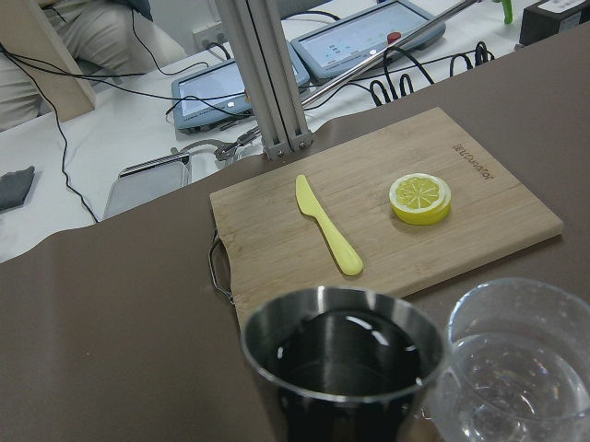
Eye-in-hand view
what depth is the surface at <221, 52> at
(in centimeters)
~110.3 centimeters
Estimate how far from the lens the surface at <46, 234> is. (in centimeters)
~79.1 centimeters
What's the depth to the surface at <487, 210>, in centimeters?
~44.3 centimeters
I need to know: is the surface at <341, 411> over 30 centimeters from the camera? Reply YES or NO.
NO
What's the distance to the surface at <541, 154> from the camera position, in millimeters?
~496 millimeters
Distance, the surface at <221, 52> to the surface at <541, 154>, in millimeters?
~850 millimeters
